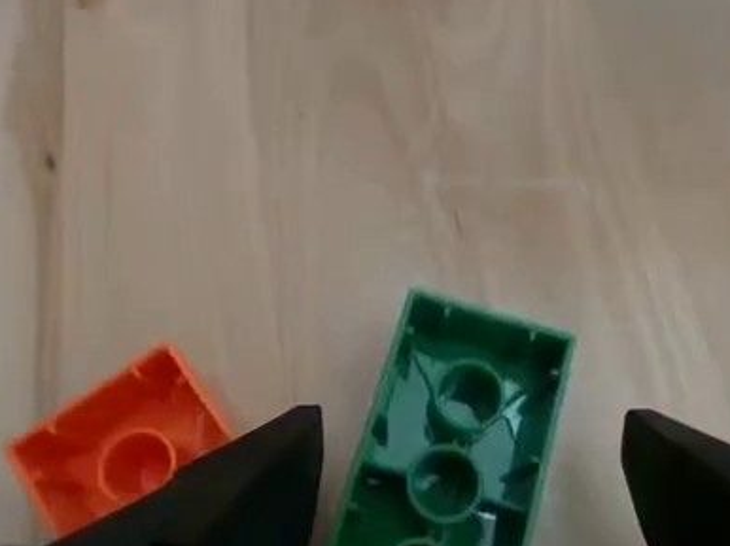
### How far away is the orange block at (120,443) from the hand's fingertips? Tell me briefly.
6.1 centimetres.

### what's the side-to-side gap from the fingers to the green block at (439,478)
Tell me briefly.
0.7 centimetres to the left.

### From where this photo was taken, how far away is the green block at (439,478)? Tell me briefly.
That's 10.5 centimetres.

